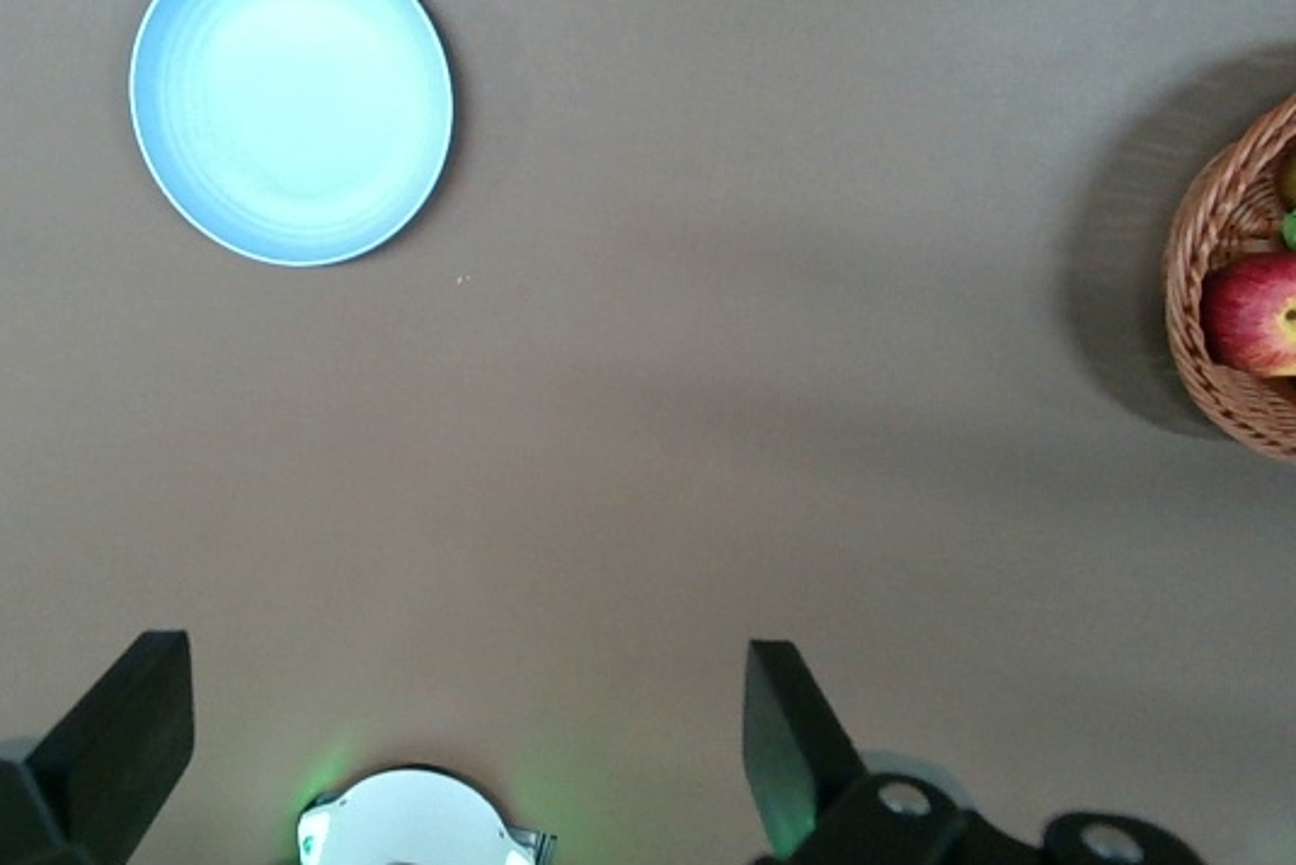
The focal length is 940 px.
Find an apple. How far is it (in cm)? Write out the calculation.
Location: (1251, 294)
Opposite edges: (1248, 258), (1248, 371)
Apparent span = 371 - 258 = 113 px
Actual span ≈ 6.6 cm
Distance = focal length * actual span / apparent span = 940 * 6.6 / 113 = 54.9 cm
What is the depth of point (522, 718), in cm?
70.8
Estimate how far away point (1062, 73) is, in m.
0.560
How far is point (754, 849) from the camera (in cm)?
72.9
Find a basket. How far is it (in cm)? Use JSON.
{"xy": [1229, 219], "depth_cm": 56.1}
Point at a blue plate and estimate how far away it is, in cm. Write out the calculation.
Location: (291, 76)
Opposite edges: (132, 98), (451, 98)
Apparent span = 451 - 132 = 319 px
Actual span ≈ 19.7 cm
Distance = focal length * actual span / apparent span = 940 * 19.7 / 319 = 58.1 cm
